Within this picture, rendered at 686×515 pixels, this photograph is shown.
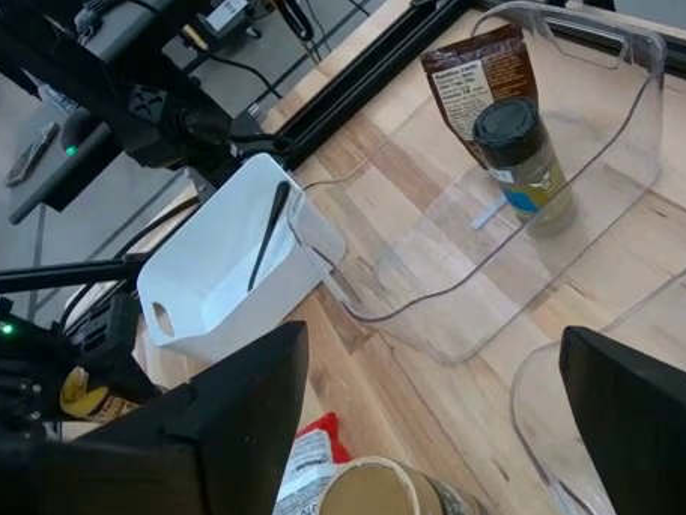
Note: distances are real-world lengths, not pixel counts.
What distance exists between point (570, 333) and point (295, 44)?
2718 millimetres

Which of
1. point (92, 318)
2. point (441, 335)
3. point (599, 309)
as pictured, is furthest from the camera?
point (92, 318)

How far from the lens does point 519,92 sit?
35.7cm

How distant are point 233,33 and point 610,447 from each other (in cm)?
322.6

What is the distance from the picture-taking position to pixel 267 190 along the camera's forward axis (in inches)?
22.13

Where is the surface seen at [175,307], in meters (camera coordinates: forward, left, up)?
(0.545, 0.179, -0.054)

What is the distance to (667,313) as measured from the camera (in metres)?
0.291

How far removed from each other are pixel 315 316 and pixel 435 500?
26.5 centimetres

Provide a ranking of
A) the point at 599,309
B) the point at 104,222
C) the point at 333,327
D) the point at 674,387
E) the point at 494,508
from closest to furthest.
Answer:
the point at 674,387 < the point at 494,508 < the point at 599,309 < the point at 333,327 < the point at 104,222

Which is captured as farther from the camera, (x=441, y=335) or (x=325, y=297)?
(x=325, y=297)

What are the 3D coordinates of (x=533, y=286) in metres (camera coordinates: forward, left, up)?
(0.357, -0.144, -0.022)

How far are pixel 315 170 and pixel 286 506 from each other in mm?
389

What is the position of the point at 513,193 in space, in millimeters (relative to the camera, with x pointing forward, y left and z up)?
(343, -123, 46)

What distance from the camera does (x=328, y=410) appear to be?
1.342 feet

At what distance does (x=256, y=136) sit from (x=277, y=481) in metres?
0.585

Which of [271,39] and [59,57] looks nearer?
[59,57]

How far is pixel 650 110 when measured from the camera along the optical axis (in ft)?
0.950

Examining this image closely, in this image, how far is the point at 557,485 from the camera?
28.0cm

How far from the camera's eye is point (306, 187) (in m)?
0.603

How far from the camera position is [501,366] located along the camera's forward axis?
1.115 feet

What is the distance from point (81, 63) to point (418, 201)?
349 mm

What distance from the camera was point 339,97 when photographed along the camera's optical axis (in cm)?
65.7

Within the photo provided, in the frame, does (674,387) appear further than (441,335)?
No
